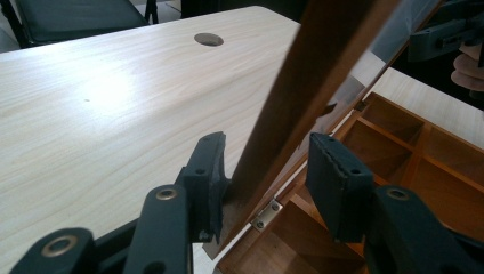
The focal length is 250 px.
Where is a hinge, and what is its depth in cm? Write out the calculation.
Pixel: (271, 210)
Opposite edges: (255, 228), (278, 202)
Apparent size = sqrt((278 - 255)^2 + (228 - 202)^2) = 35 px
Actual size: about 2.2 cm
Distance from the camera = focal length * actual size / apparent size = 250 * 2.2 / 35 = 15.7 cm
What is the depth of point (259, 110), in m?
0.309
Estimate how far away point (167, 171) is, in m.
0.221
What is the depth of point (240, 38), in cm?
44.6
